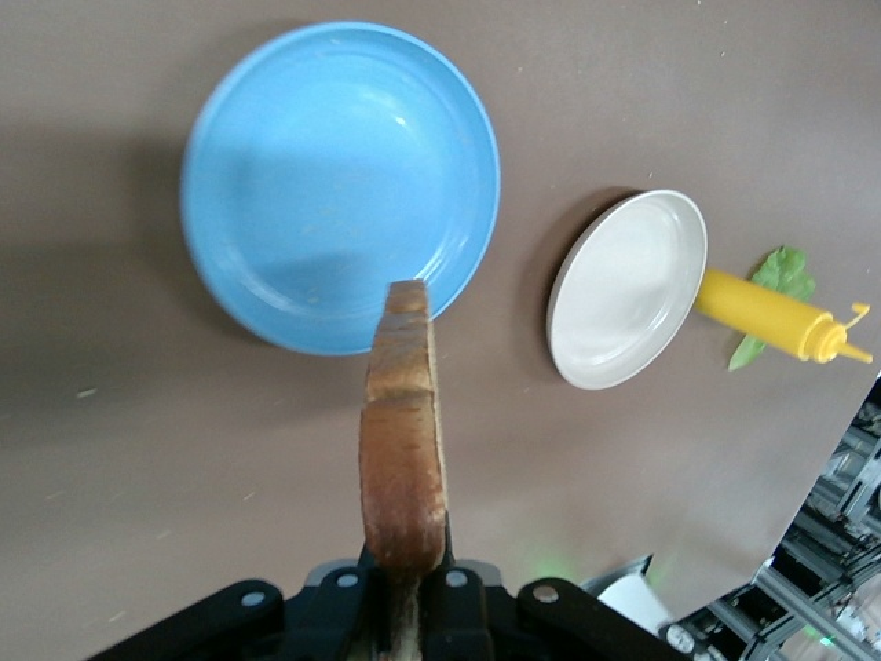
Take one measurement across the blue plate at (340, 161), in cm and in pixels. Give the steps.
Real span ~ 19.7 cm
Edges: (193, 257), (484, 114)
Span in pixels = sqrt((484 - 193)**2 + (257 - 114)**2) = 324 px
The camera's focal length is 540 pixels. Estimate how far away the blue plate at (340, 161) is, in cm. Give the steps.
Depth = focal length * real span / span in pixels = 540 * 19.7 / 324 = 32.8 cm
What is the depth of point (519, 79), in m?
0.37
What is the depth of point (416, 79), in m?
0.32
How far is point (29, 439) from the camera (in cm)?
31.0
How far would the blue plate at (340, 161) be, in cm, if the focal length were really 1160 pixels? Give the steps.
Depth = focal length * real span / span in pixels = 1160 * 19.7 / 324 = 70.5 cm
